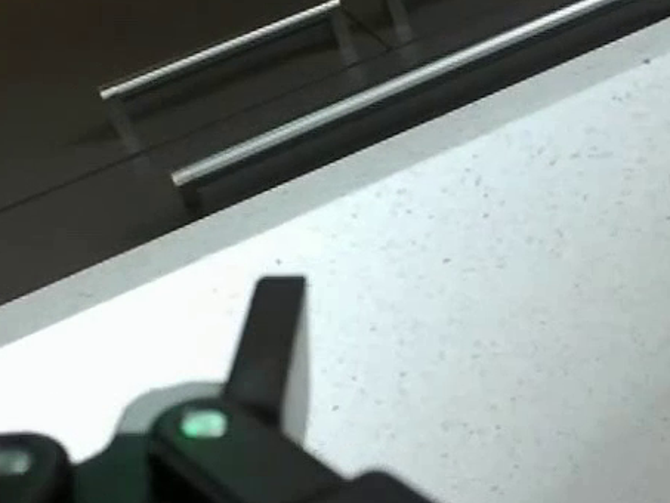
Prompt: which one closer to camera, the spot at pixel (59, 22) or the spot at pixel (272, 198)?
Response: the spot at pixel (272, 198)

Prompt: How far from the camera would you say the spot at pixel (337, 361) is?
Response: roughly 57.0 centimeters

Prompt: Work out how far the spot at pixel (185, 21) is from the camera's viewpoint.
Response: roughly 87.2 centimeters

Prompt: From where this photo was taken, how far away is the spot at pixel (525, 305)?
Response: roughly 59.3 centimeters

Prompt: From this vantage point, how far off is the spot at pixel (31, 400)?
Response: roughly 52.4 centimeters

